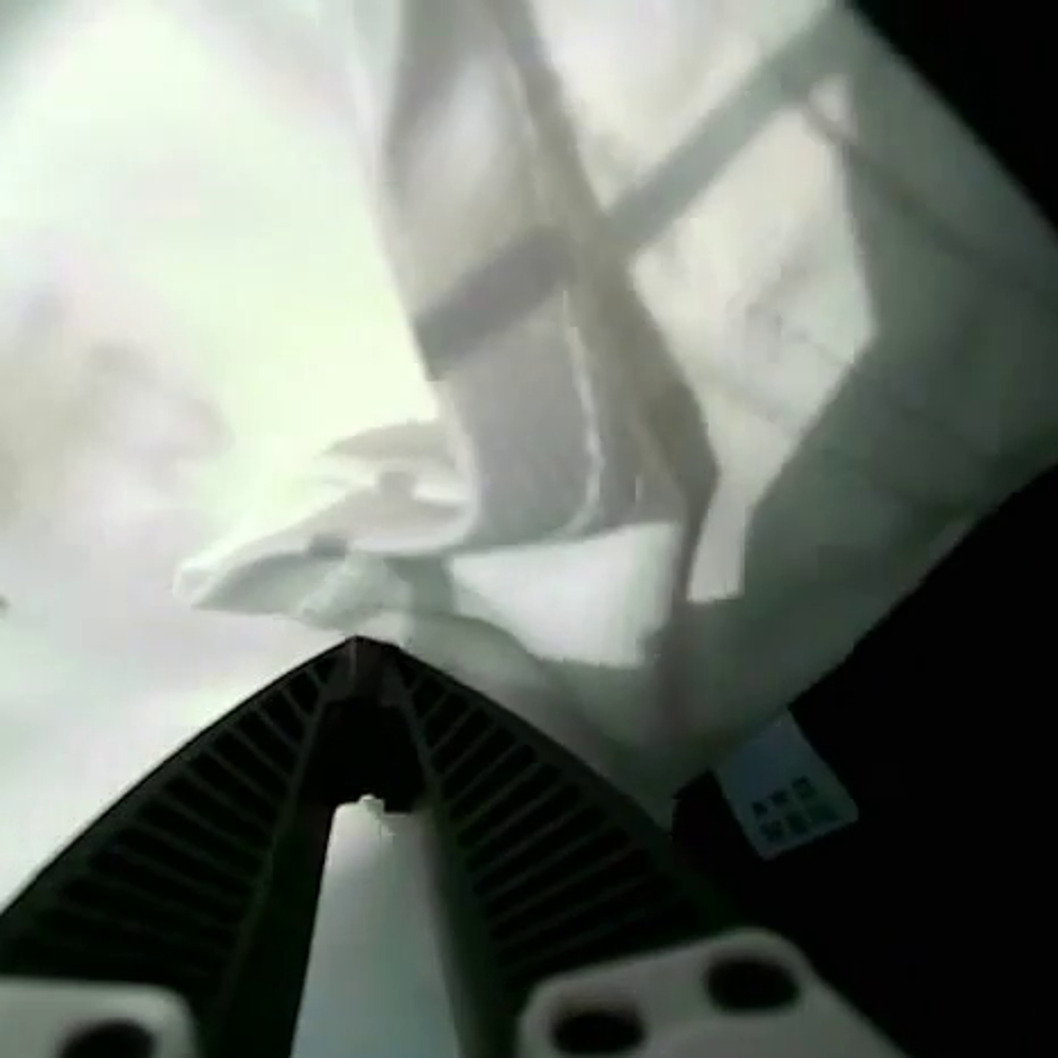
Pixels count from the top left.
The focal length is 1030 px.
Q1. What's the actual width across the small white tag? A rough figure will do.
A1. I'd estimate 15 millimetres.

